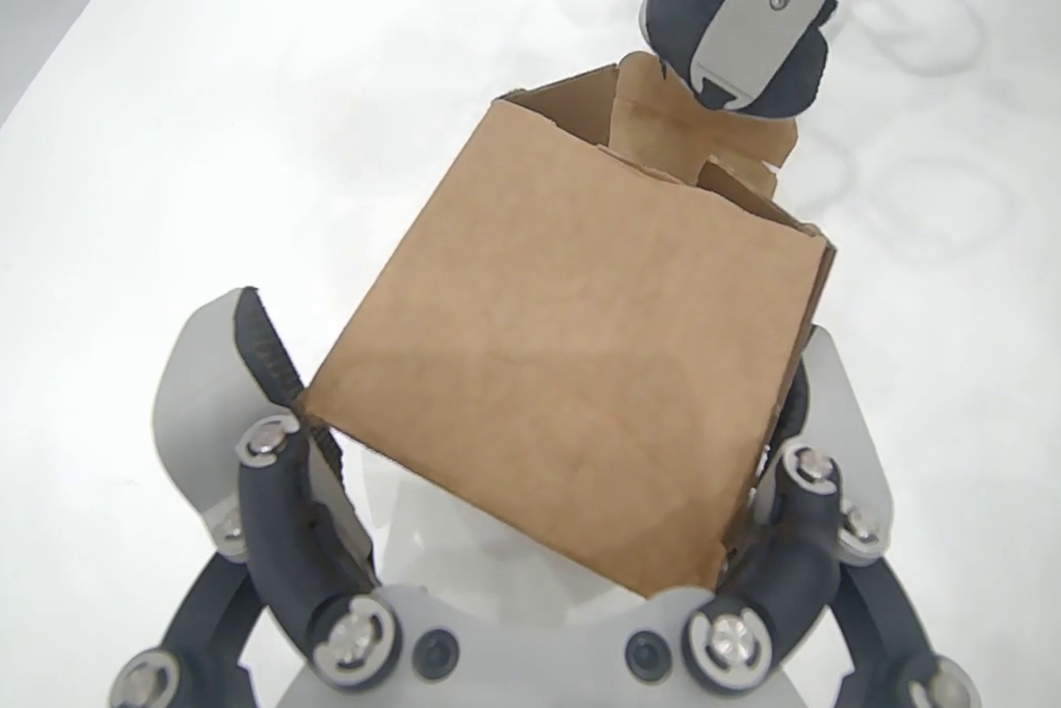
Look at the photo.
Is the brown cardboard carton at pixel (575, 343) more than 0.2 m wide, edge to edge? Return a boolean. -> False
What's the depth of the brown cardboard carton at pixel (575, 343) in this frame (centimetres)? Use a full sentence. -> Looking through the camera, the brown cardboard carton at pixel (575, 343) is about 9.6 cm away.
